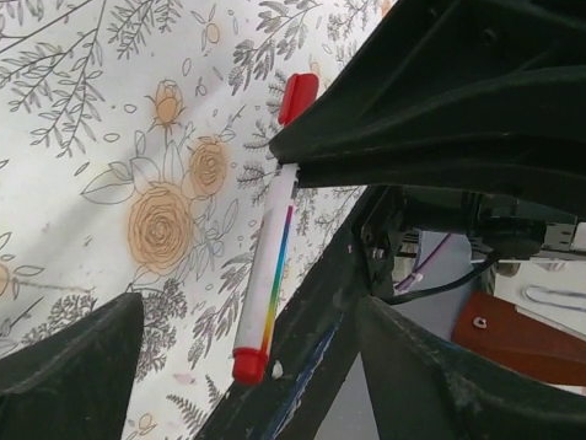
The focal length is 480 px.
What's the camera depth reading for point (525, 219) in cm?
38.2
What's the camera depth reading for point (476, 311) in cm?
72.1
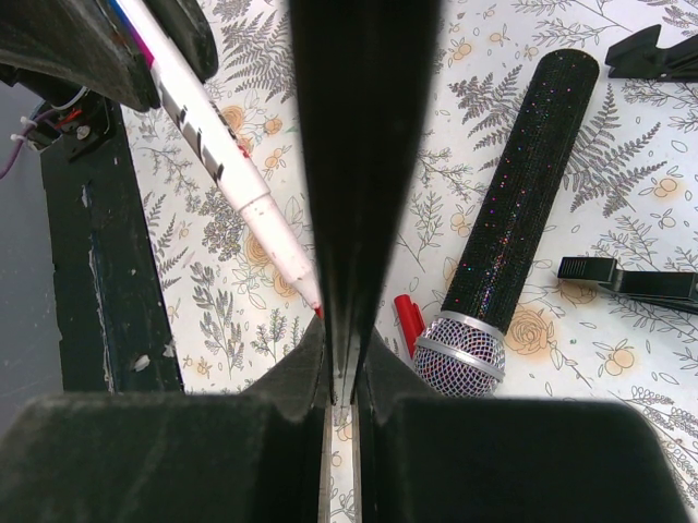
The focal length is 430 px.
What's the camera depth reading for point (267, 243) in cm?
9.8
What's the camera depth reading for point (276, 169) in cm?
37.3
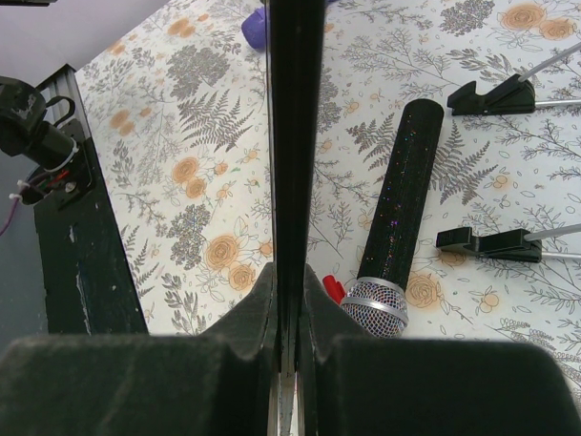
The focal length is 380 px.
What's the camera depth reading for point (79, 175) in cm?
57.2
What's the camera depth reading for point (84, 46) in cm?
78.1
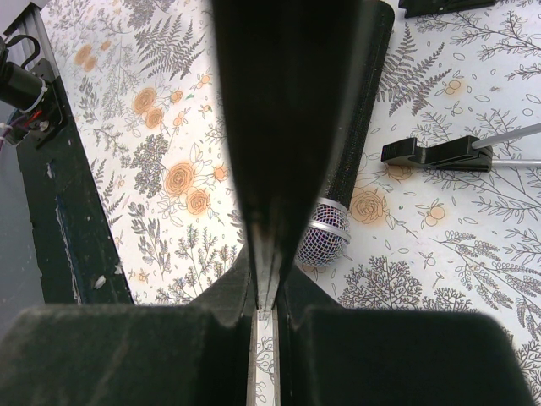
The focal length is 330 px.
What's the camera depth reading for point (48, 41) in cm?
62.3
What's the camera depth reading for point (123, 143) in cm?
42.9
